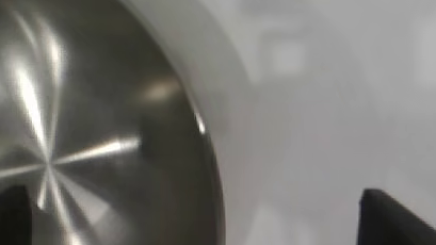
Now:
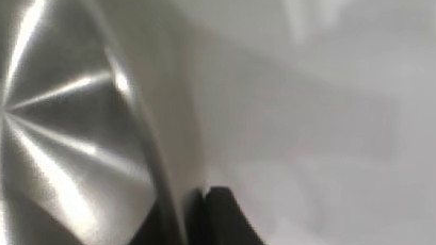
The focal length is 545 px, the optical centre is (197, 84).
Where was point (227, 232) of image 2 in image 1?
on the gripper
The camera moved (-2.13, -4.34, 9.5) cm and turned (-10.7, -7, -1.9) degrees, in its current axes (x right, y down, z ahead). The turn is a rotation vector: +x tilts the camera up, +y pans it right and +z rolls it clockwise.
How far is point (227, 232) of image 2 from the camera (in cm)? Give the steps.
Same point in image 1: it moves with the camera, so can't triangulate
Estimated depth ~ 9.8 cm
